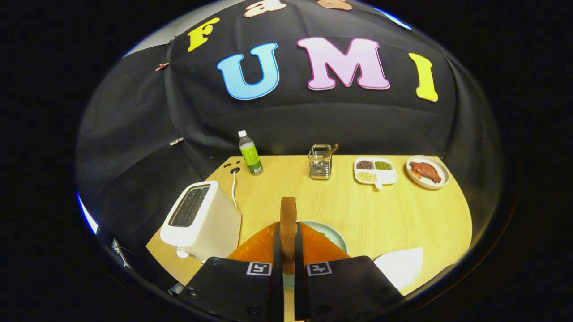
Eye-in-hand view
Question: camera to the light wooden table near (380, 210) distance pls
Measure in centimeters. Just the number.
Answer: 32.8

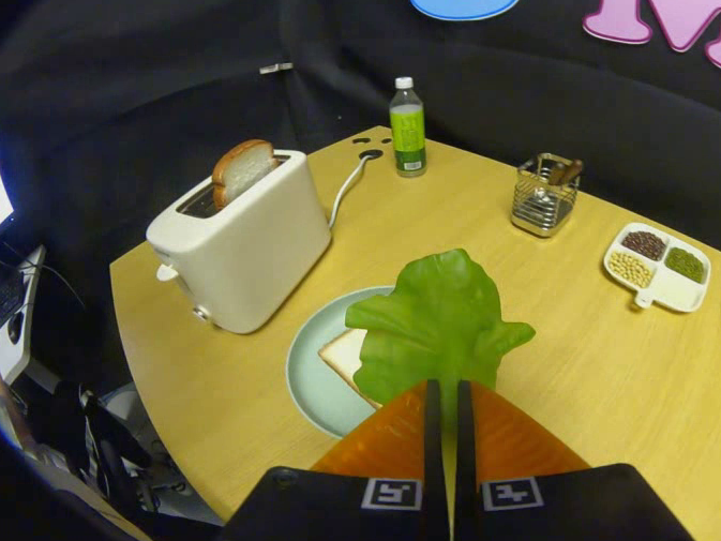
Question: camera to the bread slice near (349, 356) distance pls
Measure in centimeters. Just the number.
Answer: 34.0

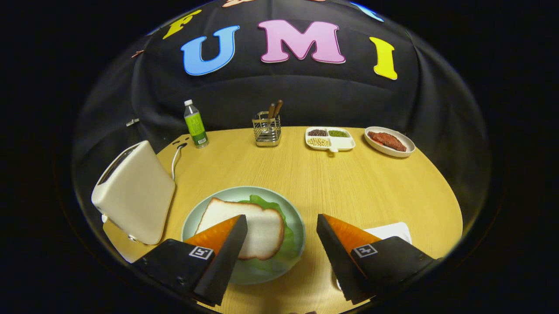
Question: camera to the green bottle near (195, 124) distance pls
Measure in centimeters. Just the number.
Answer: 43.6

